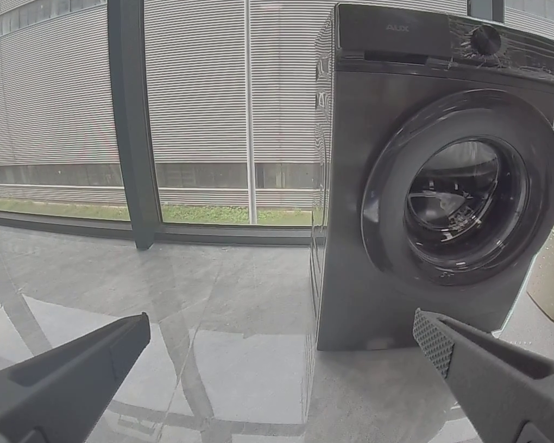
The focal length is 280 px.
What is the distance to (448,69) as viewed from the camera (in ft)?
1.361

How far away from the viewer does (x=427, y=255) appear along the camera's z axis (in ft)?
2.027

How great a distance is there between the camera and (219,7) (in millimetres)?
902

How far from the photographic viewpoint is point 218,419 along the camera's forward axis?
0.596m

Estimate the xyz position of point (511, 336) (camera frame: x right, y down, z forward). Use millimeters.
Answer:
(737, 397, 722)

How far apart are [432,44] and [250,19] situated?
0.812 m

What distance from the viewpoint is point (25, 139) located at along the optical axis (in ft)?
3.847

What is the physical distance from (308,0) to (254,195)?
86.1 cm

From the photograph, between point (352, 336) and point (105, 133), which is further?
point (105, 133)

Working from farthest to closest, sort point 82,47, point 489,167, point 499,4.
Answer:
1. point 82,47
2. point 499,4
3. point 489,167

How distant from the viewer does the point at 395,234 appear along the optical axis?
56.0 centimetres

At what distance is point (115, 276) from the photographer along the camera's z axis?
1.060 m

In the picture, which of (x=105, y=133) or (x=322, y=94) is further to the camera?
(x=105, y=133)

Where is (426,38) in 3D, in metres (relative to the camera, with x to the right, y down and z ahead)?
(0.266, -0.311, 0.393)

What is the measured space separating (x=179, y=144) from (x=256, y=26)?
597 millimetres

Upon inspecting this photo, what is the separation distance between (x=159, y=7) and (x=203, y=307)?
1.187 m

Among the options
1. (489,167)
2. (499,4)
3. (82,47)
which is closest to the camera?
(489,167)

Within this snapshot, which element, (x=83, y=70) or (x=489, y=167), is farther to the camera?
(x=83, y=70)

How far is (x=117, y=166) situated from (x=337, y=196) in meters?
1.135

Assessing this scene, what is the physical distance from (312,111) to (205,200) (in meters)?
0.628

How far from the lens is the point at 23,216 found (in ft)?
4.526

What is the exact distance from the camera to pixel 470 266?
24.42 inches

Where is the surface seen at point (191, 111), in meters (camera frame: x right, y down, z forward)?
(-0.366, -0.462, 1.104)
